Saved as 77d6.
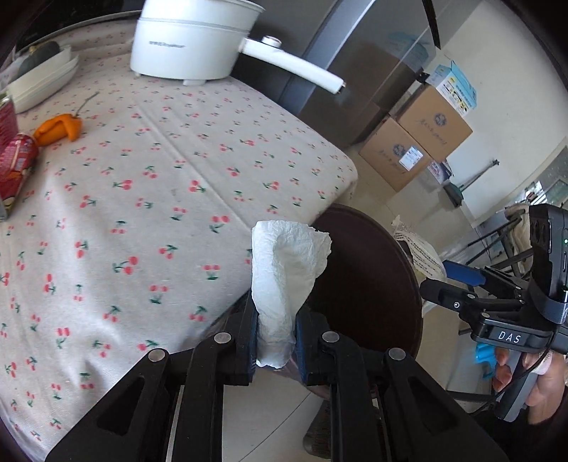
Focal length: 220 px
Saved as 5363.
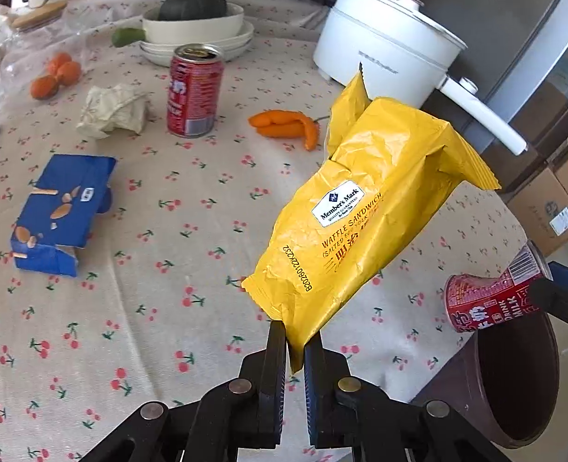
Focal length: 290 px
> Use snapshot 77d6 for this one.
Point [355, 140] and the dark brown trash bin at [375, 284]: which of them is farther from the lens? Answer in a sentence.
Point [355, 140] is further away.
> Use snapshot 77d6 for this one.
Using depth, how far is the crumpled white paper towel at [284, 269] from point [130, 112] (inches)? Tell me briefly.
Just about 11 inches.
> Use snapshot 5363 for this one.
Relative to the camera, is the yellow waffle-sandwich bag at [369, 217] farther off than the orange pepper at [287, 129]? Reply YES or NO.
NO
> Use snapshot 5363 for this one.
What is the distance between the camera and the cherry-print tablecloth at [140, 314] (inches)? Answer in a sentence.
That's 6 inches.
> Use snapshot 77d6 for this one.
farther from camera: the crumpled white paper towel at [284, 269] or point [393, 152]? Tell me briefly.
Point [393, 152].
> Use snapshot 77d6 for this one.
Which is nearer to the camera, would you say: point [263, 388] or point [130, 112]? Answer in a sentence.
Point [130, 112] sits closer.
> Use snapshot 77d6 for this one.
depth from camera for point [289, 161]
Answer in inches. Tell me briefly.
Maybe 10 inches.
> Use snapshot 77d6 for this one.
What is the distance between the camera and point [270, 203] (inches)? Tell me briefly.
8 inches from the camera.
